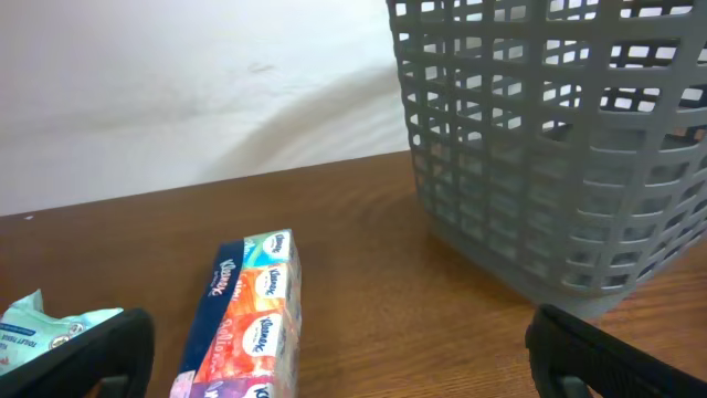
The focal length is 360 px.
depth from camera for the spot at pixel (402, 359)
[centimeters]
It's 28.3 cm away.
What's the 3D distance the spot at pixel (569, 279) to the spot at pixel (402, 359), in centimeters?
Roughly 14.5 cm in a straight line.
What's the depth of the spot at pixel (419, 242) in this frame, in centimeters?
About 41.1 cm.
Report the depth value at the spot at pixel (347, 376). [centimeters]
The camera is 27.6 cm from the spot at pixel (347, 376).
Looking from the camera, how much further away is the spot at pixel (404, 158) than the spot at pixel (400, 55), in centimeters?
Roughly 30.8 cm.
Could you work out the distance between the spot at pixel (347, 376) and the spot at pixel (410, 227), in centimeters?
Close to 20.7 cm.
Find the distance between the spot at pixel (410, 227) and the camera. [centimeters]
Roughly 44.0 cm from the viewpoint.
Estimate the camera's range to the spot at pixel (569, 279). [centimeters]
Looks like 27.7 cm.
